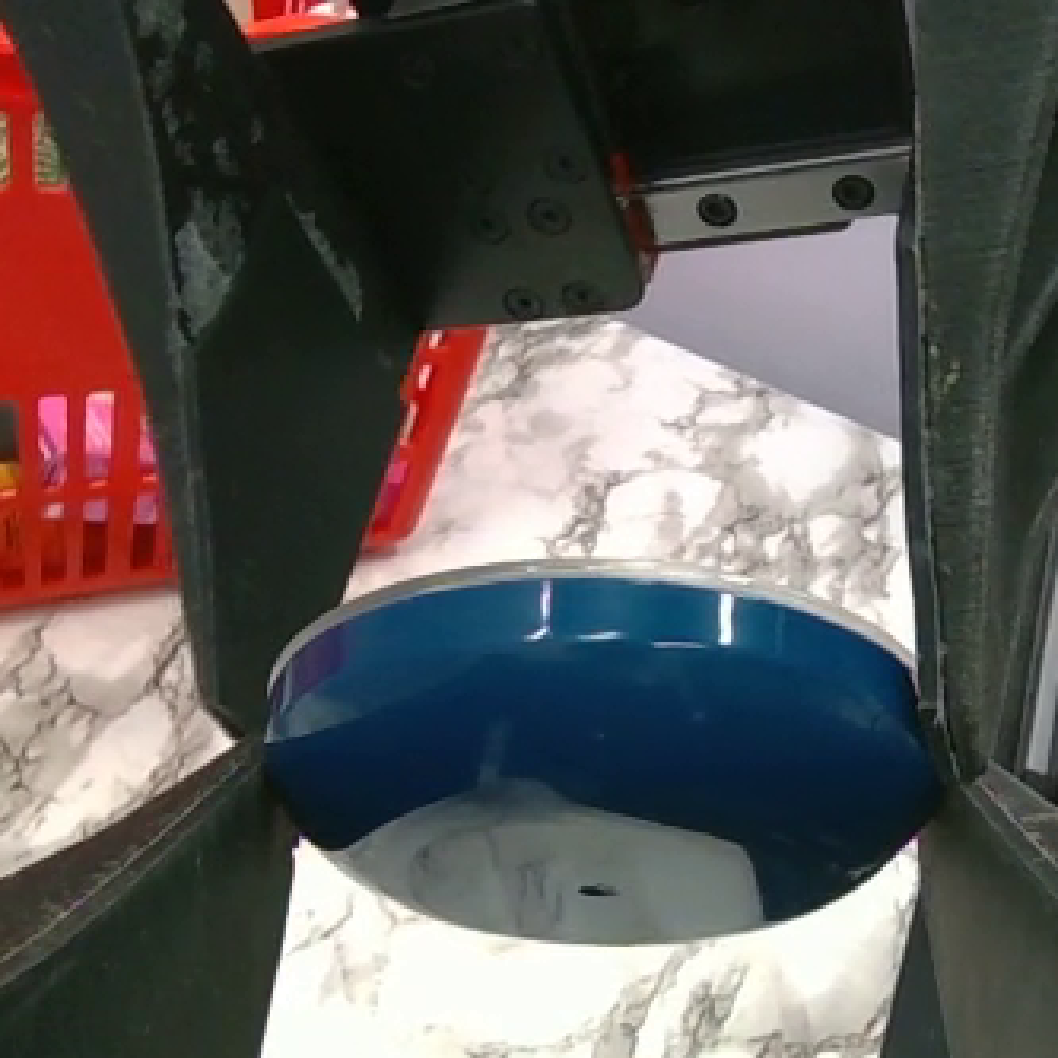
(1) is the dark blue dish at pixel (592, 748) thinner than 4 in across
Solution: Yes.
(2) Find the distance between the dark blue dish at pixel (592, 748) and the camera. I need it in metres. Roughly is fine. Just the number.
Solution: 0.11
